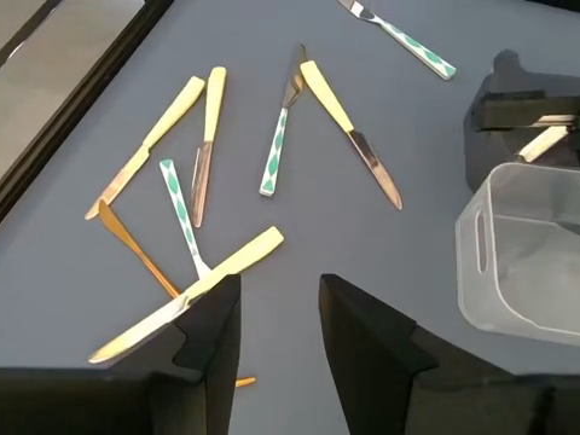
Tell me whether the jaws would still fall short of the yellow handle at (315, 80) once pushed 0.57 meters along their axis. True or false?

False.

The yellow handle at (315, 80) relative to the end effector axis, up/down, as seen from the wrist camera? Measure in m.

Up: 0.054 meters.

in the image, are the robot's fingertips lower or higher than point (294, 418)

Higher.

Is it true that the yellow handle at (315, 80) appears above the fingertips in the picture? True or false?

True.

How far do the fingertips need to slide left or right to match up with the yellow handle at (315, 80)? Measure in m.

Right: 0.079 meters.

